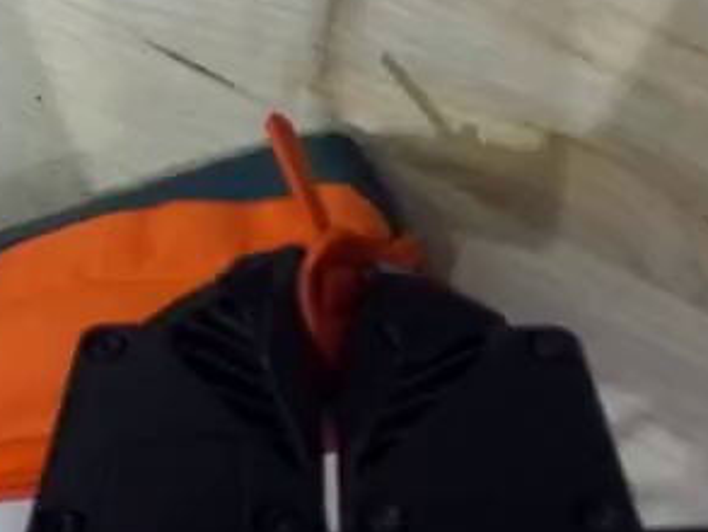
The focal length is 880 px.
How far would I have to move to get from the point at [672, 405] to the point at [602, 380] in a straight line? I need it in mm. Approx. 19 mm.
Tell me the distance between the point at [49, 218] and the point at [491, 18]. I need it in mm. Approx. 160 mm.
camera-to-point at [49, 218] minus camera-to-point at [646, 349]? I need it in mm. Approx. 46 mm.
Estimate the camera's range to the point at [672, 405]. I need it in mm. Approx. 249 mm.
